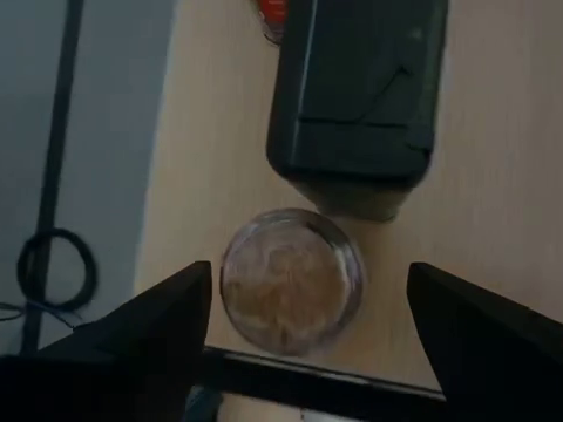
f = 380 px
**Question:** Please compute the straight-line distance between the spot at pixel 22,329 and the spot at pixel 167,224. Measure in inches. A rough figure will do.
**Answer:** 56 in

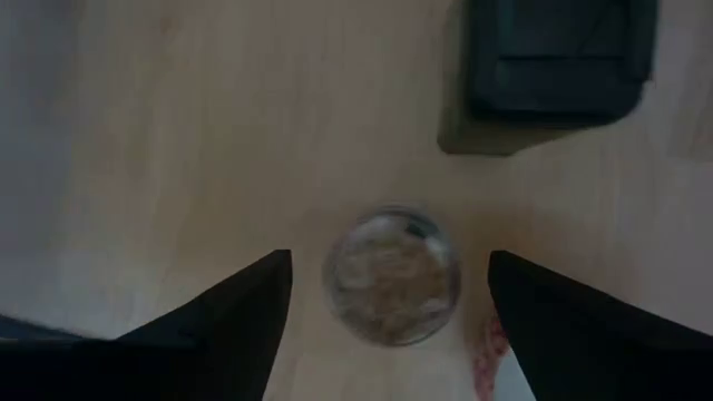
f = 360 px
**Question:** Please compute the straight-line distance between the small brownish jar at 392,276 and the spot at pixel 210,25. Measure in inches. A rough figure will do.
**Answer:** 5 in

